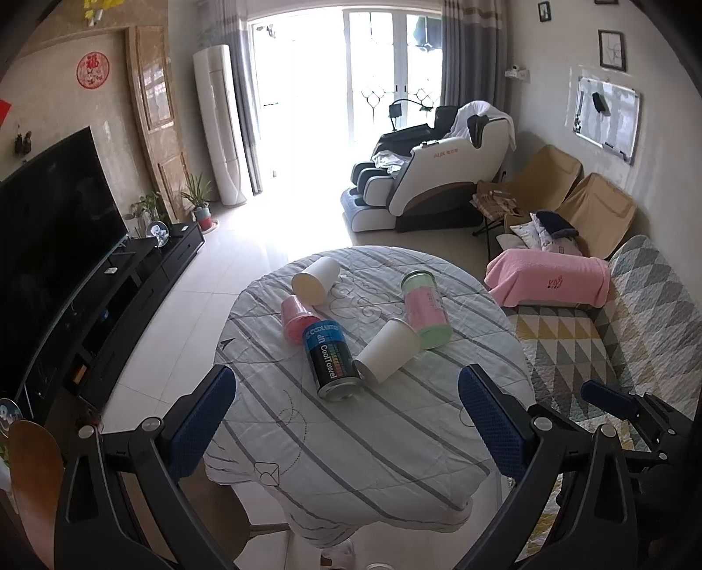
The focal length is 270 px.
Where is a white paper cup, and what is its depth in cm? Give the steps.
Location: (313, 282)
Opposite edges: (308, 266), (327, 293)
Size in the image = sqrt((327 - 308)**2 + (293 - 266)**2) = 33 px
True size ~ 6.1 cm
Distance from the camera = focal length * true size / size in the image = 270 * 6.1 / 33 = 49.9 cm
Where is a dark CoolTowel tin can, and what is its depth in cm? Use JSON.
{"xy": [337, 380], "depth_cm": 34.0}
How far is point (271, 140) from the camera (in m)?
2.766
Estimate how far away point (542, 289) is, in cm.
84.4
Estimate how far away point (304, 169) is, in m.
3.017
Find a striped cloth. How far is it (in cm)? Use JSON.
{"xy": [398, 454], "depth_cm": 30.8}
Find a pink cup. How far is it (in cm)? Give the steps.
Location: (296, 315)
Opposite edges: (283, 332), (306, 306)
Size in the image = sqrt((306 - 283)**2 + (332 - 306)**2) = 35 px
True size ~ 5.9 cm
Distance from the camera = focal length * true size / size in the image = 270 * 5.9 / 35 = 45.5 cm
